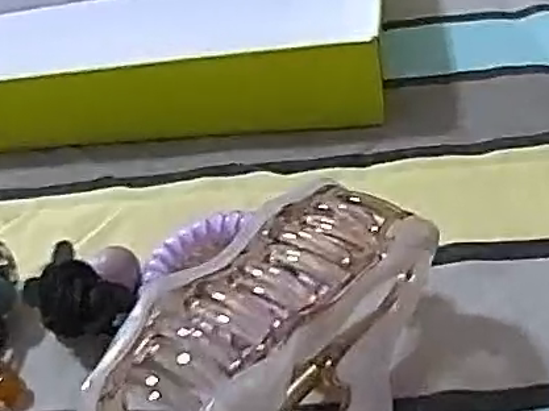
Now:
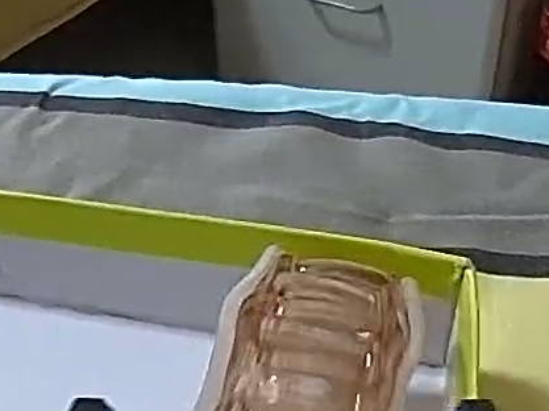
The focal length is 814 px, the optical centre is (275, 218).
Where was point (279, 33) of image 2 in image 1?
hidden
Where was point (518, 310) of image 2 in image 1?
out of view
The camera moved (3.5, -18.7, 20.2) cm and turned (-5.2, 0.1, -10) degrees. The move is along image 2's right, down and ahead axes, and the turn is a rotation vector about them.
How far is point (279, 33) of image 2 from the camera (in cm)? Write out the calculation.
Match in image 1: hidden, so can't triangulate
Estimated depth ≈ 100.5 cm
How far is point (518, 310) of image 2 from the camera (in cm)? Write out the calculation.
Match in image 1: out of view, so can't triangulate
Estimated depth ≈ 19.5 cm
